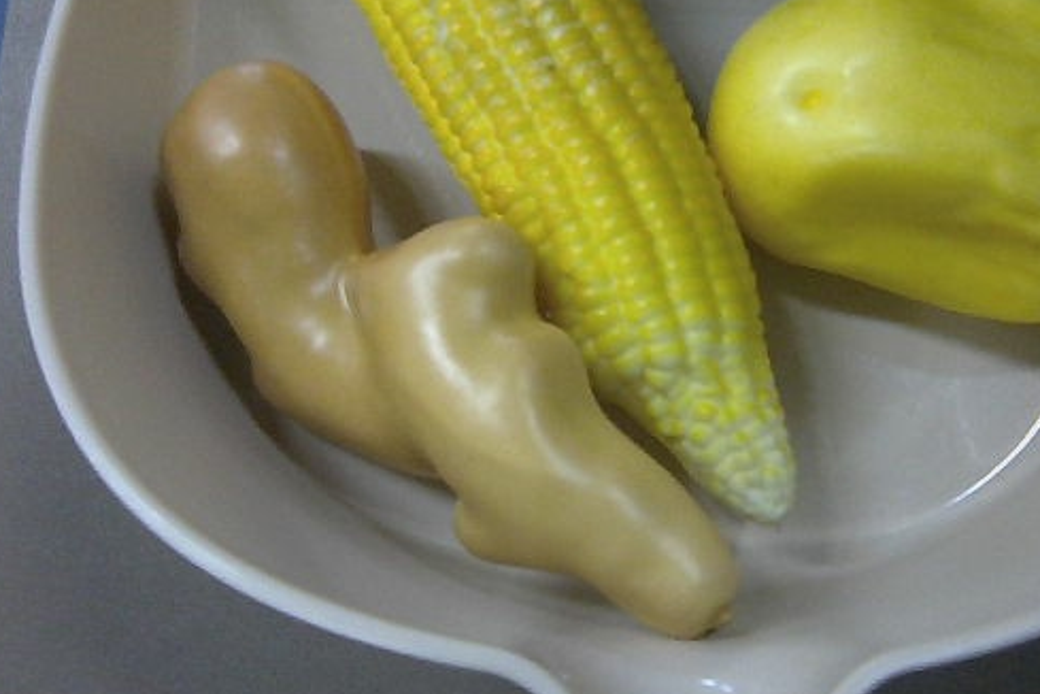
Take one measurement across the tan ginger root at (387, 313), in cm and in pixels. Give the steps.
Physical span: about 13.0 cm
Edge pixels: (161, 145), (736, 574)
Span in pixels = sqrt((736 - 161)^2 + (574 - 145)^2) = 717 px
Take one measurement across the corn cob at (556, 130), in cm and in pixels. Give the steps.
Physical span: about 4.6 cm
Edge pixels: (466, 184), (671, 63)
Span in pixels = sqrt((671 - 466)^2 + (184 - 63)^2) = 238 px
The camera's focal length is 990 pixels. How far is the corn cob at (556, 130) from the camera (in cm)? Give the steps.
Depth = focal length * physical span / span in pixels = 990 * 4.6 / 238 = 19.1 cm
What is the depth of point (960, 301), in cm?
18.5
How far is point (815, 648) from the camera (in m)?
0.153
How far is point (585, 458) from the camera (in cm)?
15.1
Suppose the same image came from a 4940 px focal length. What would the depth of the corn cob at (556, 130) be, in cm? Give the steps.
Depth = focal length * physical span / span in pixels = 4940 * 4.6 / 238 = 95.5 cm
